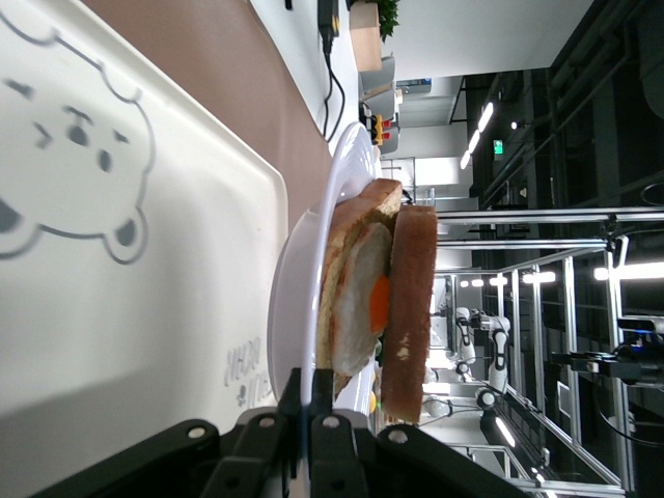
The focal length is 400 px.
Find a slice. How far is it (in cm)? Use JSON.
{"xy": [413, 244], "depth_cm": 17.2}
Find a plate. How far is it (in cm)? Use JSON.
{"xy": [296, 289], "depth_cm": 16.6}
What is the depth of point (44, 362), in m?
0.166
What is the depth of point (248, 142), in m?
0.397
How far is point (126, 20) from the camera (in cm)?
22.0
